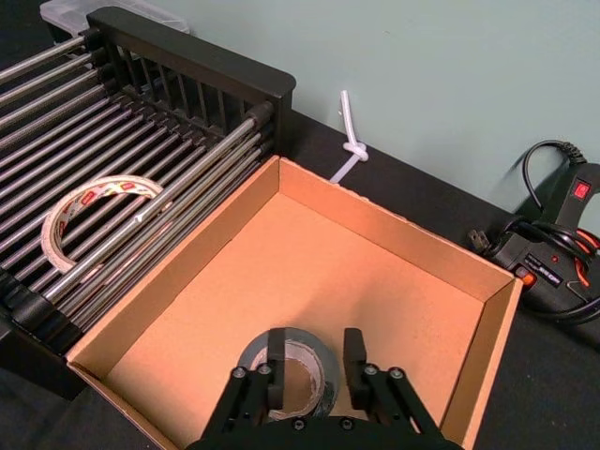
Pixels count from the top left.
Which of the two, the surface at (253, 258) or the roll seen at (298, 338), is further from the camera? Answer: The surface at (253, 258) is more distant.
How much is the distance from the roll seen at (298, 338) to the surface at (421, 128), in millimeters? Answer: I get 221 mm.
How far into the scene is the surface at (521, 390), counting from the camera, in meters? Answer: The depth is 0.234 m.
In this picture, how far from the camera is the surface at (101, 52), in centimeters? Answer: About 34.4 cm.
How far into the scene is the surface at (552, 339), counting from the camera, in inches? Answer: Depth: 10.1 in.
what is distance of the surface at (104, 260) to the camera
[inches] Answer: 7.8 in from the camera.
